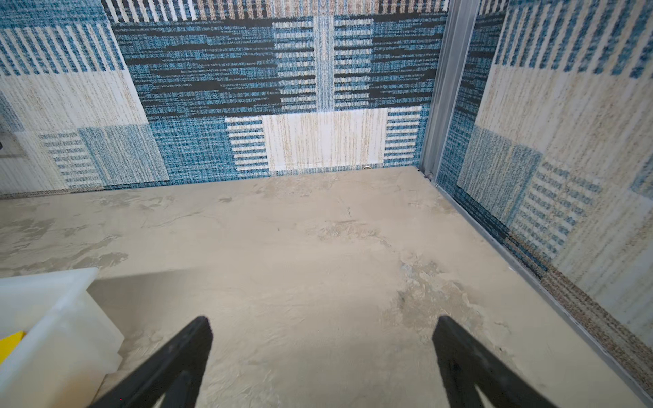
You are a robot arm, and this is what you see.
the point at (60, 267)/the point at (217, 334) farther from lens: point at (60, 267)
farther from viewpoint the point at (354, 276) vs the point at (168, 148): point at (168, 148)
nearer item, the point at (515, 215) vs the point at (167, 68): point at (515, 215)
